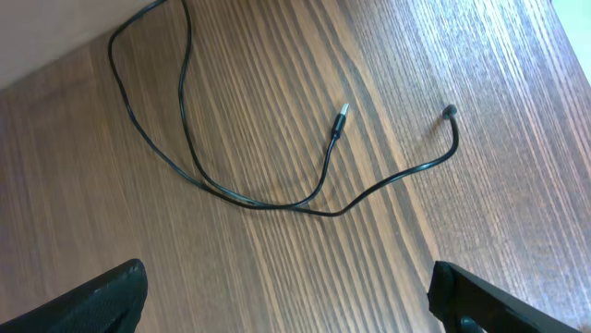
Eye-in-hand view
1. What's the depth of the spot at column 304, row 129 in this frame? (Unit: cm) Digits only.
26.9
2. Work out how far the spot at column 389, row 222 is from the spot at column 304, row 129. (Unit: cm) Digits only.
10.8
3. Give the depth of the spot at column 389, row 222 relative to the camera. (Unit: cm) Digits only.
24.8
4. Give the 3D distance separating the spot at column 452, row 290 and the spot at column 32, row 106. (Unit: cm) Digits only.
44.9
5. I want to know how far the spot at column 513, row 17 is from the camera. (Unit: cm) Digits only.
23.5
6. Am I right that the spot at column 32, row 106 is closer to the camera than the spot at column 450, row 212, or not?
No.
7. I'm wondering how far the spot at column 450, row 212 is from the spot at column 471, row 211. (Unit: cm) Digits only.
1.5
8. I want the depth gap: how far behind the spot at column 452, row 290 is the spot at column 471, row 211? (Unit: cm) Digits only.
14.9
